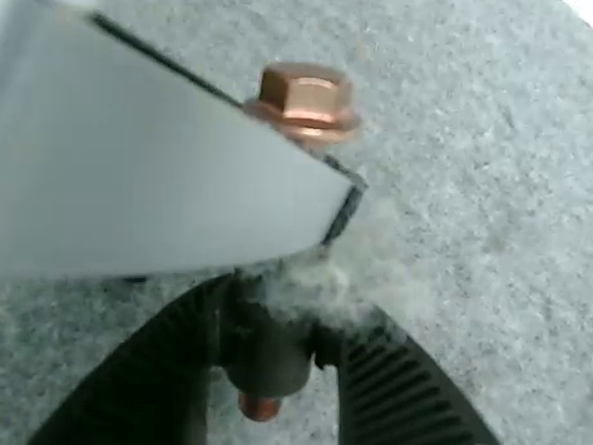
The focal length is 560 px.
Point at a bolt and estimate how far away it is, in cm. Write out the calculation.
Location: (302, 100)
Edges: (262, 76), (357, 127)
Span in the image = √((357 - 262)² + (127 - 76)²) = 108 px
Real span ≈ 1.7 cm
Depth = focal length · real span / span in the image = 560 · 1.7 / 108 = 8.8 cm
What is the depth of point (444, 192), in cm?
26.1
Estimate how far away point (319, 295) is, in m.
0.116
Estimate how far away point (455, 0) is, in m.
0.364
